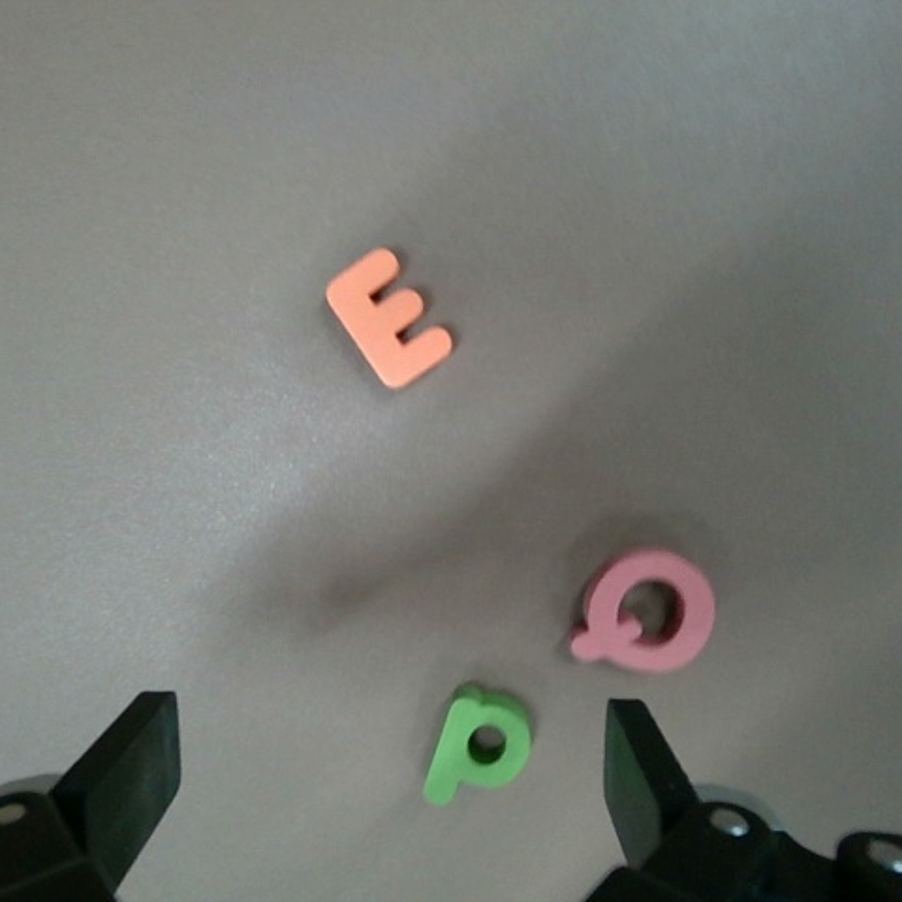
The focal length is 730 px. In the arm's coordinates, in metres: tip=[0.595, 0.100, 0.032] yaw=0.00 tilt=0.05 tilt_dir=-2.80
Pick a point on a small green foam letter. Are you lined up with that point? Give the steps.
Small green foam letter: at (463, 760)
Where the gripper would land: (406, 671)
Gap right in the image ≈ 0.015 m
Gap up in the image ≈ -0.023 m
Image right, in the arm's axes = (cos(yaw), sin(yaw)) = (cos(0.00), sin(0.00)) = (1.000, 0.000)
Image up, in the arm's axes = (-sin(yaw), cos(yaw)) = (0.000, 1.000)
Move = gap right * image right + gap up * image up = 0.015 * (1.000, 0.000) + (-0.023) * (0.000, 1.000) = (0.015, -0.023) m
Goal = tip + move = (0.595, 0.100) + (0.015, -0.023) = (0.610, 0.077) m
Distance to move = sqrt(0.015^2 + (-0.023)^2) = 0.027 m
Lined up (within 0.02 m)? 0.027 >= 0.02, so no
